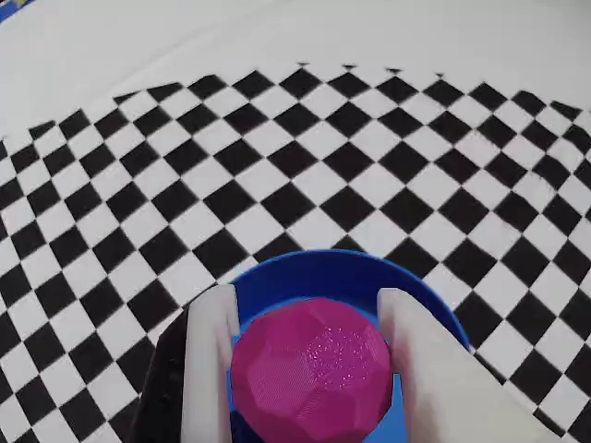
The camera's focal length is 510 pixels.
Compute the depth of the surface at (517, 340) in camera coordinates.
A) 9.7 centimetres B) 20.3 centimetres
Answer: B
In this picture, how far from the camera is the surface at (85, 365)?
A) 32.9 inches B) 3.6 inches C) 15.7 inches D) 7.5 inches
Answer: D
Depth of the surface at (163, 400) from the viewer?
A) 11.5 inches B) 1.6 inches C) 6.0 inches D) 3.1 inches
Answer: D
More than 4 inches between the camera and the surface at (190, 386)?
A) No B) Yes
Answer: A
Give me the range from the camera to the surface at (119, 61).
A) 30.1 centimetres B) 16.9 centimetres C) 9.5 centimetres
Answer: A
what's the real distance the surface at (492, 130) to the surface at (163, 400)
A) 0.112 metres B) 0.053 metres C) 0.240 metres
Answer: C
